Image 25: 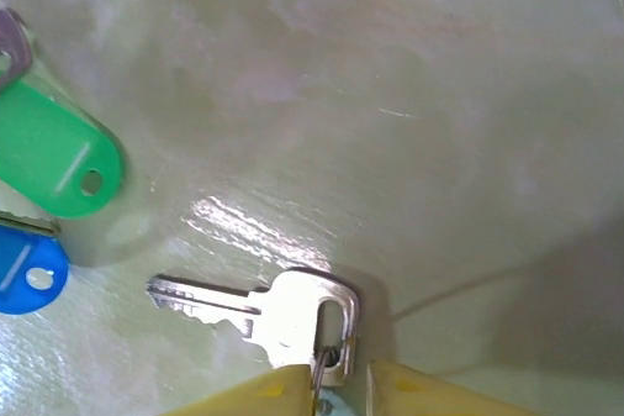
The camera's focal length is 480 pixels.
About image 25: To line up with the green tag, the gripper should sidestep left.
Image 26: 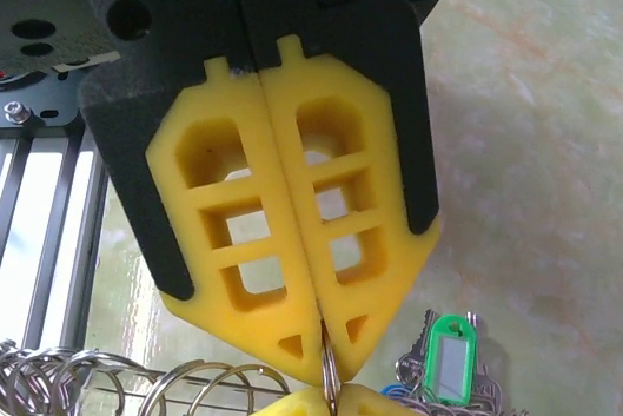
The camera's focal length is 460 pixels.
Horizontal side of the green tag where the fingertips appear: left
